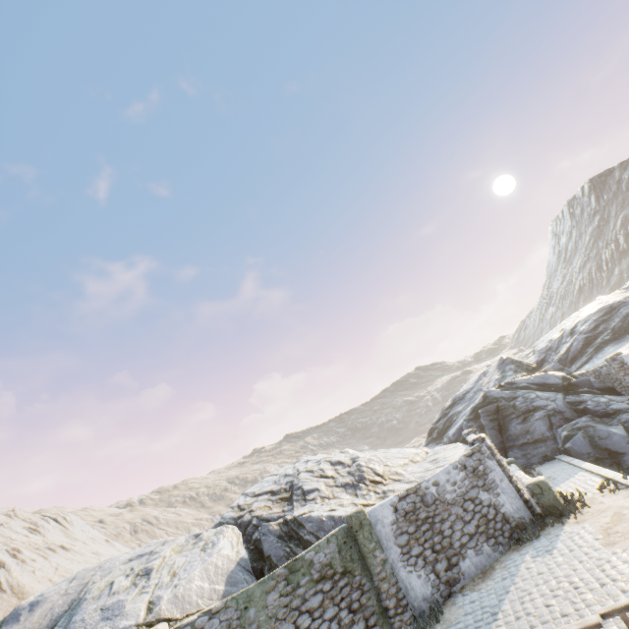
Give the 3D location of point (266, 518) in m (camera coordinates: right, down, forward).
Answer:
(-2.41, 10.31, 15.91)

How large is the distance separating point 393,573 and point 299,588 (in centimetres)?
287

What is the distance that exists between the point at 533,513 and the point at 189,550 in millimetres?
13140

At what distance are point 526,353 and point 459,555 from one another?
3029cm

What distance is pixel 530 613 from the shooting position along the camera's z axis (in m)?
7.20

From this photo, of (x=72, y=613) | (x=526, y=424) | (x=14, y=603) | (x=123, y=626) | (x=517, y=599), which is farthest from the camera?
(x=14, y=603)

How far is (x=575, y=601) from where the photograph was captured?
22.5 feet

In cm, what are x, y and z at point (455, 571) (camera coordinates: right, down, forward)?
(445, 810, 991)

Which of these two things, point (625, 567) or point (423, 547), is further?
point (423, 547)

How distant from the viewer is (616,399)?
17.3 metres

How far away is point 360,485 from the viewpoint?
17.3m

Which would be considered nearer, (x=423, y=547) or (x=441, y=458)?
(x=423, y=547)

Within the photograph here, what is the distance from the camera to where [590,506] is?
10.3 metres

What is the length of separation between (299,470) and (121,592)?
1214 cm

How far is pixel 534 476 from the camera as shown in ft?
51.9

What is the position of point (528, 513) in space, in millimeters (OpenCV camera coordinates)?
(7625, 7099, 11219)

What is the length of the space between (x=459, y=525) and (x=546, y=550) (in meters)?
2.39

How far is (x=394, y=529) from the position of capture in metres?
10.3

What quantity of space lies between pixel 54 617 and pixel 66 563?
3081cm

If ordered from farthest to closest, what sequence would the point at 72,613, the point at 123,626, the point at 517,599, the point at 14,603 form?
the point at 14,603
the point at 72,613
the point at 123,626
the point at 517,599

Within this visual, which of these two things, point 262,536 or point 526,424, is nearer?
point 262,536

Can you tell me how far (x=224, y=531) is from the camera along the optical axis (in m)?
13.6

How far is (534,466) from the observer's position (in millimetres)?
18062
